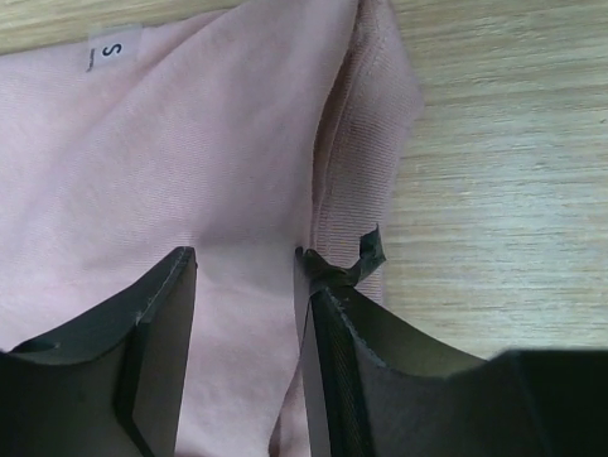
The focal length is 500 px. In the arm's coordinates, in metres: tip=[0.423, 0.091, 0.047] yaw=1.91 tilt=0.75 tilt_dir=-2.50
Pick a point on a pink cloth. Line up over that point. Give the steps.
Pink cloth: pixel (18, 184)
Where the gripper would land: (255, 251)
Error right in the picture ≈ -0.098 m
Error up in the picture ≈ 0.018 m
Picture right, in the arm's axes = (cos(yaw), sin(yaw)) = (cos(1.91), sin(1.91)) = (-0.333, 0.943)
Picture up, in the arm's axes = (-sin(yaw), cos(yaw)) = (-0.943, -0.333)
Move = error right × picture right + error up × picture up = -0.098 × (-0.333, 0.943) + 0.018 × (-0.943, -0.333) = (0.016, -0.098) m
Target = tip + move = (0.423, 0.091) + (0.016, -0.098) = (0.439, -0.007) m
Length of the move = √(0.016² + (-0.098)²) = 0.099 m
Already lined up (within 0.02 m)? 0.099 ≥ 0.02, so no
